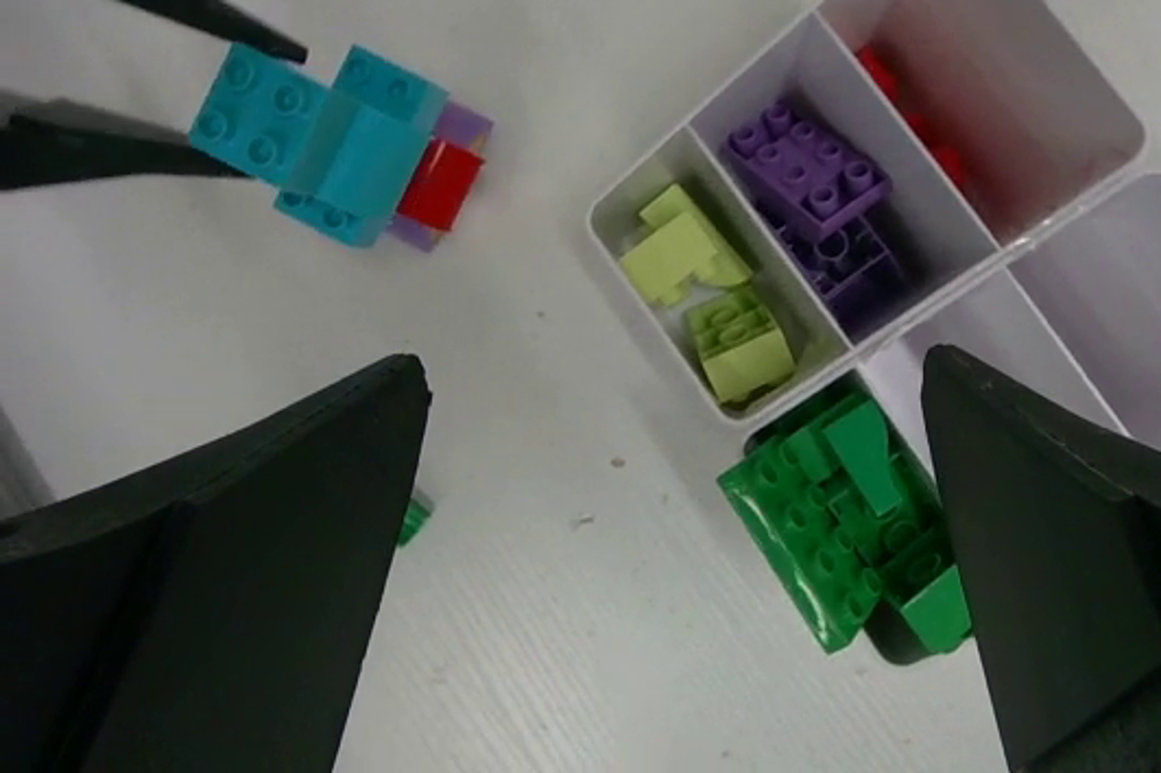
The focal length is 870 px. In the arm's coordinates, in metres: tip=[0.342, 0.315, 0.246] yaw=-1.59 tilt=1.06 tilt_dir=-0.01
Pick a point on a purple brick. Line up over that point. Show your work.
Purple brick: pixel (793, 164)
Where the gripper would land: (696, 401)
Error right in the picture ≈ 0.036 m
Error up in the picture ≈ 0.082 m
Picture right, in the arm's axes = (cos(yaw), sin(yaw)) = (cos(-1.59), sin(-1.59)) = (-0.019, -1.000)
Picture up, in the arm's axes = (-sin(yaw), cos(yaw)) = (1.000, -0.019)
Move = error right × picture right + error up × picture up = 0.036 × (-0.019, -1.000) + 0.082 × (1.000, -0.019) = (0.081, -0.038) m
Target = tip + move = (0.342, 0.315) + (0.081, -0.038) = (0.423, 0.277) m
Distance to move = √(0.081² + (-0.038)²) = 0.089 m
Already lined up (within 0.02 m)? 0.089 ≥ 0.02, so no
